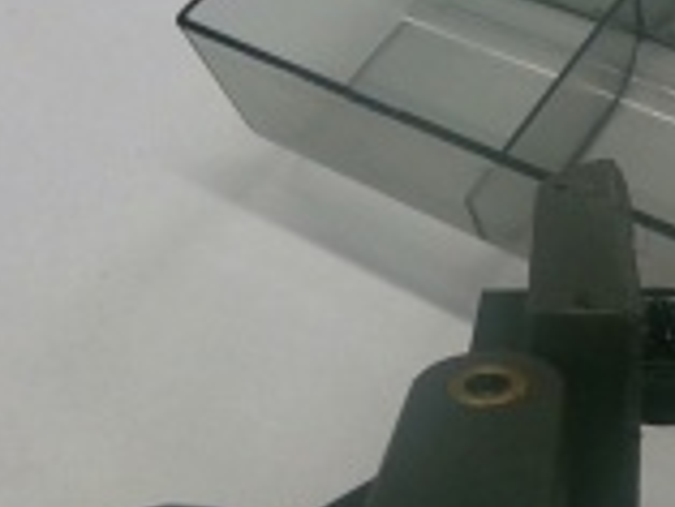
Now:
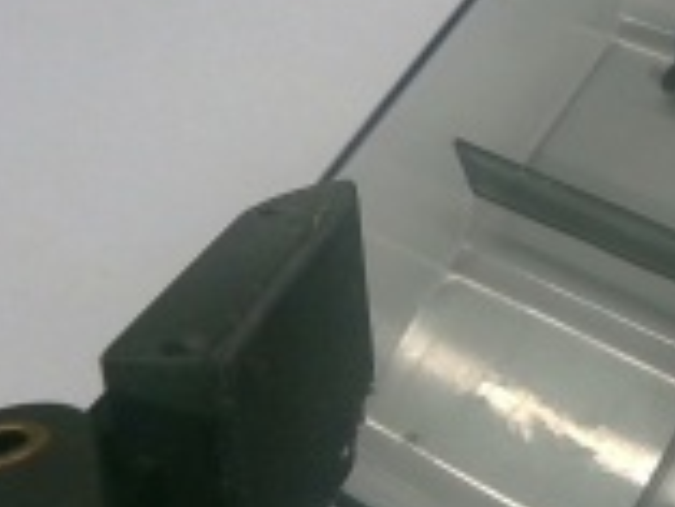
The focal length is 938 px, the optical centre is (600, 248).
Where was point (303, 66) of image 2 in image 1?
out of view
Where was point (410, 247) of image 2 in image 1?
out of view
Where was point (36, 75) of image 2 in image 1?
out of view
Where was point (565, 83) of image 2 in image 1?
out of view
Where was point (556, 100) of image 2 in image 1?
out of view
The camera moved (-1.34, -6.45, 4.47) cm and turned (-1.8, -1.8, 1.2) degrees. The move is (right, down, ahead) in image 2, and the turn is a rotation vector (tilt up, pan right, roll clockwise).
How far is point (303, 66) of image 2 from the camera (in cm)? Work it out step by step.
Match in image 1: out of view, so can't triangulate
Estimated depth ≈ 21.3 cm
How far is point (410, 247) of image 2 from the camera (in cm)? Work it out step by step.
Match in image 1: out of view, so can't triangulate
Estimated depth ≈ 16.3 cm
